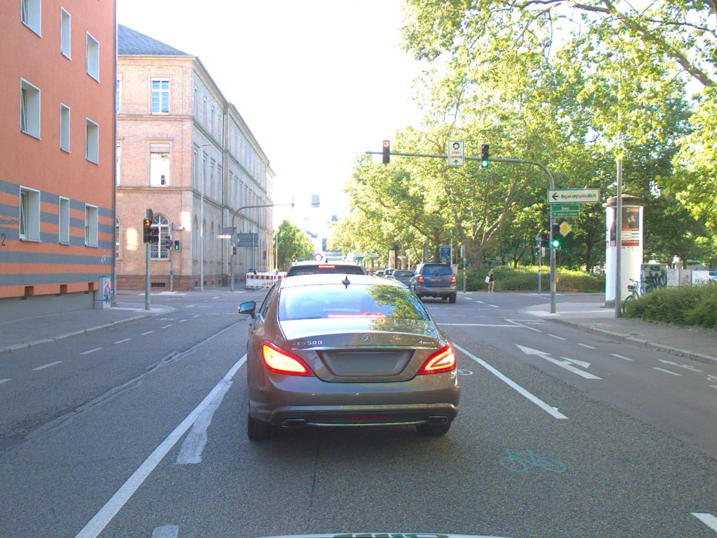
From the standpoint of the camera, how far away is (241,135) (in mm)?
65165

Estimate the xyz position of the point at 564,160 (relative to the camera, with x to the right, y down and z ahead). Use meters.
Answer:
(13.46, -6.78, 47.38)

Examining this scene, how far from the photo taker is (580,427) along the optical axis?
7.15 metres

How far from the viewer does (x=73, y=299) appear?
23.4 m

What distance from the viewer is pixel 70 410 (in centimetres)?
821

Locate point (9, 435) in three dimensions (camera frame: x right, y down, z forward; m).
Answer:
(-3.33, 1.51, 6.89)

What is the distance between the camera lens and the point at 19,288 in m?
19.0

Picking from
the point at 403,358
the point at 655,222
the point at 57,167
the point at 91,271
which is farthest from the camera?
the point at 655,222

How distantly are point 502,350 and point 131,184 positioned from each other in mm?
34801

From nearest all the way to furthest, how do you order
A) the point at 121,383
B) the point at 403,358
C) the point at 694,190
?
1. the point at 403,358
2. the point at 121,383
3. the point at 694,190

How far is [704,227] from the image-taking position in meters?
20.8

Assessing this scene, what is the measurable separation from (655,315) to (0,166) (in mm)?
17936

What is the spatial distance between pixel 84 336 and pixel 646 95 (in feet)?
51.9

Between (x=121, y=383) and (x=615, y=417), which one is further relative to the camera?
(x=121, y=383)

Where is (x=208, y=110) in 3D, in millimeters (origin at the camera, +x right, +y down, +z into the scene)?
(-10319, -10417, 49667)

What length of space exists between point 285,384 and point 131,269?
4058 cm

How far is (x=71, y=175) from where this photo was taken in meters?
22.7

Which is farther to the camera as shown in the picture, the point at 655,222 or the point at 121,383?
the point at 655,222

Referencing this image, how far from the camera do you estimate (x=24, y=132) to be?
19.2m

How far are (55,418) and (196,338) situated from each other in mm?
8374

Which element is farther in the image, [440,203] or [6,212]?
[440,203]

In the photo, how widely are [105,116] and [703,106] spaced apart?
19.5m

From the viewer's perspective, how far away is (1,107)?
17.9m
